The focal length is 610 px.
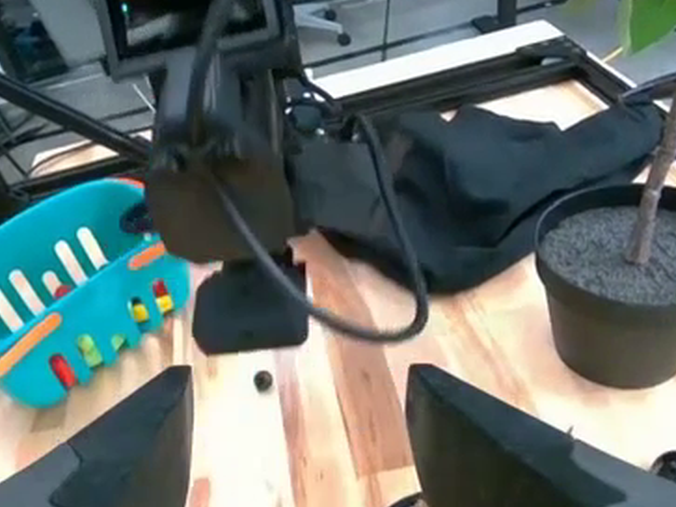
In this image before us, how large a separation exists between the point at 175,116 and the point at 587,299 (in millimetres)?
270

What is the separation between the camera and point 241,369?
19.41 inches

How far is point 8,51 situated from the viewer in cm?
348.2

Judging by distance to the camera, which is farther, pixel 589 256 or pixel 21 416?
pixel 21 416

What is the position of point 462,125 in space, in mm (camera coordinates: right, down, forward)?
(133, -139, 698)

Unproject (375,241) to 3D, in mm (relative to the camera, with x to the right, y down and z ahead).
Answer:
(31, -10, 556)

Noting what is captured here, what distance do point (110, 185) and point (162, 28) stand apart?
0.351 metres

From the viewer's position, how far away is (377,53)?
10.073 ft

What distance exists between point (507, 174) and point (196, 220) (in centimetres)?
41.3

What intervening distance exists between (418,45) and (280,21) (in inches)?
116.05

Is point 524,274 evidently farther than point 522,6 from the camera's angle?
No

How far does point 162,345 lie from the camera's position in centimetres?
52.5

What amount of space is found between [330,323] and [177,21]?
0.161m

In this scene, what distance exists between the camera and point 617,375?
1.392ft

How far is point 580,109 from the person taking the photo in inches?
28.54

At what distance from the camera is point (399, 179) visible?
61.6cm

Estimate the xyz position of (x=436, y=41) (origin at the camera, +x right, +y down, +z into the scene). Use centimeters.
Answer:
(45.4, -100.7, 303.8)

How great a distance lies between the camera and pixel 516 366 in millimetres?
463

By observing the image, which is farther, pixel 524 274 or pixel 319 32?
pixel 319 32

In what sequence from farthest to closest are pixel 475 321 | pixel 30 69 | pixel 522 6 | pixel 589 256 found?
1. pixel 30 69
2. pixel 522 6
3. pixel 475 321
4. pixel 589 256

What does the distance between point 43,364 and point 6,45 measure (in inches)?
148.40

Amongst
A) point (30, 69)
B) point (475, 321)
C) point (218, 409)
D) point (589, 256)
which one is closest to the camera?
point (589, 256)

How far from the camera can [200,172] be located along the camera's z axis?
222 millimetres
